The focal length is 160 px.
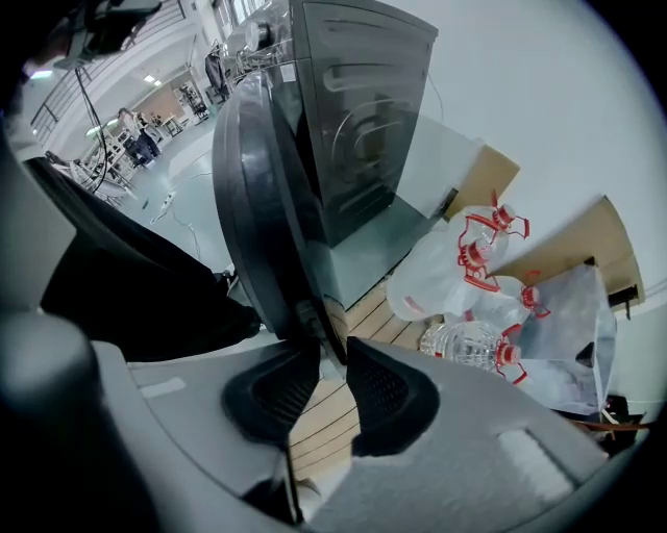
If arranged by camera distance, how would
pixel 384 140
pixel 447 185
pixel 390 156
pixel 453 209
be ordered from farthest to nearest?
pixel 453 209
pixel 447 185
pixel 390 156
pixel 384 140

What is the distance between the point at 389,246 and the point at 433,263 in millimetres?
386

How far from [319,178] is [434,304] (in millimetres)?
495

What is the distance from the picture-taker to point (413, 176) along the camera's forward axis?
0.696m

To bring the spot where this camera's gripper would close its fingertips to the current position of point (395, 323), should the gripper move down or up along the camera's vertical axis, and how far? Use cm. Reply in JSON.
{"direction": "down", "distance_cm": 24.4}

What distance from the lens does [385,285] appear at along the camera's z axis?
0.768 m

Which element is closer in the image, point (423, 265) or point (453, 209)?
point (423, 265)

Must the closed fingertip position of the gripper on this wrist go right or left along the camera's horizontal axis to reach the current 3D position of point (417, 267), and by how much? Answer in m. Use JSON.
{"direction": "right", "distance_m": 0.277}

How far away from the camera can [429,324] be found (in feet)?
2.336

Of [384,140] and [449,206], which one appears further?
[449,206]

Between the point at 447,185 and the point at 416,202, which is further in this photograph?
the point at 416,202

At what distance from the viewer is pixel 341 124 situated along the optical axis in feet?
0.983

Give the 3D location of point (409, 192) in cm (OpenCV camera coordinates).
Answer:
(42.2, -39.4, 78.5)

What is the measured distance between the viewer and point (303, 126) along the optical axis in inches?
10.56

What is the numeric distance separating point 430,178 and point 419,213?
0.786ft

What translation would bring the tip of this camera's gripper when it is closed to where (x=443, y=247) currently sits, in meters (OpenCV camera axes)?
(0.317, -0.097, 0.283)

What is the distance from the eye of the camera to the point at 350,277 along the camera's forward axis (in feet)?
2.395

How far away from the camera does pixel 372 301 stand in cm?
74.6

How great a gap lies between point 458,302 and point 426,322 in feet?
1.490

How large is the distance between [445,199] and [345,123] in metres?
0.705

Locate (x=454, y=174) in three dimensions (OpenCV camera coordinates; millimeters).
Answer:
(547, -398, 549)

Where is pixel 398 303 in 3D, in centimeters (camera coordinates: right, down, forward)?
(28.5, 17.8, 64.6)

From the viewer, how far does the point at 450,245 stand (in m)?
0.375

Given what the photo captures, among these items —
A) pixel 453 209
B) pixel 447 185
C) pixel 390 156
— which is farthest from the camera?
pixel 453 209

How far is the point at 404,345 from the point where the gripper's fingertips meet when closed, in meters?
0.761

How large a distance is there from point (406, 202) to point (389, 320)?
2.203 ft

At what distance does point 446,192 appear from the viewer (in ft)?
2.138
